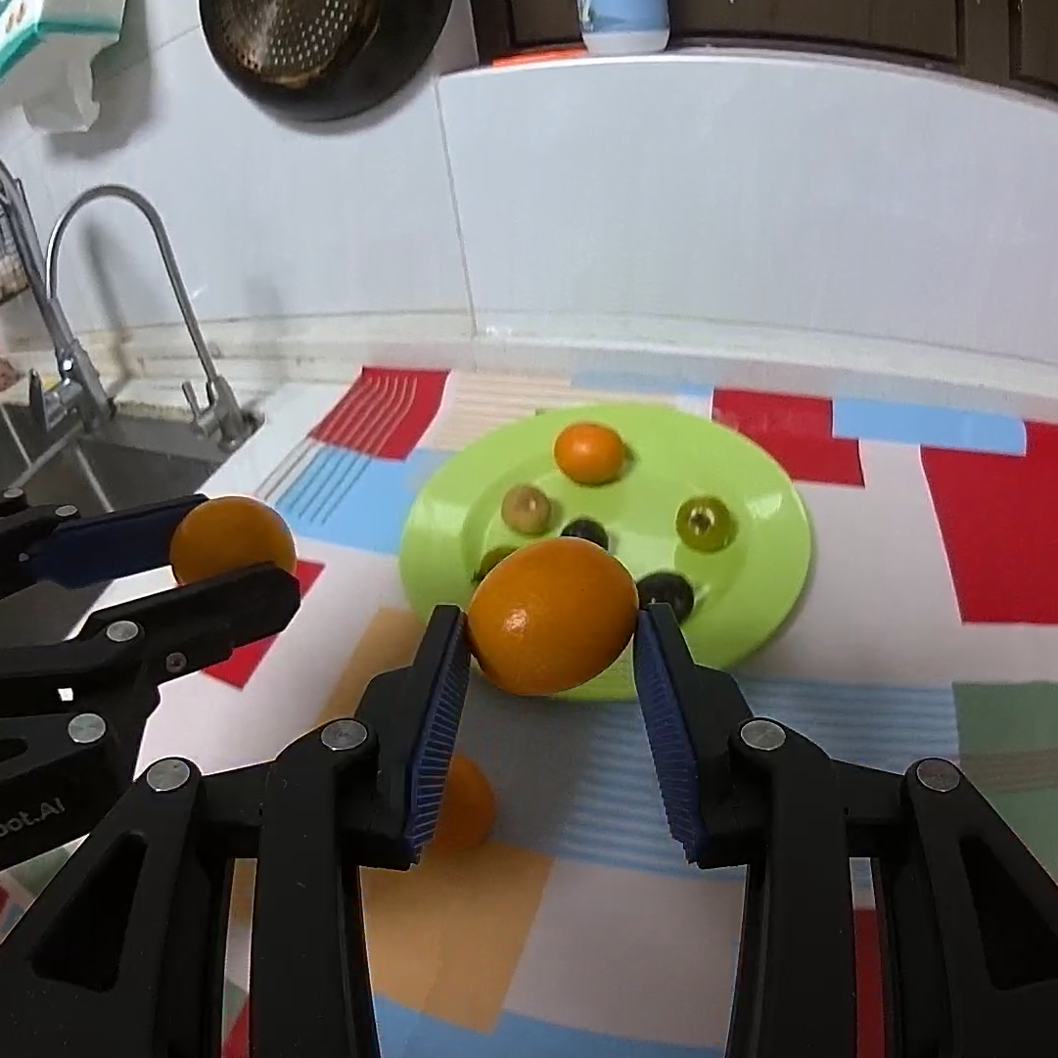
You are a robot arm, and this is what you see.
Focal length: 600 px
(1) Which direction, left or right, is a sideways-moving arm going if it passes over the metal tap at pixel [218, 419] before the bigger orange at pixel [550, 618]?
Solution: Right
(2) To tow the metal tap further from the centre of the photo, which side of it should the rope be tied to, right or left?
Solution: Left
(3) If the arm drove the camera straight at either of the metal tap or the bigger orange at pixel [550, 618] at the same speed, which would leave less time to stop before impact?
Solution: The bigger orange
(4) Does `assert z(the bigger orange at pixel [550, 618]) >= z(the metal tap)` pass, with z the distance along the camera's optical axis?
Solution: No
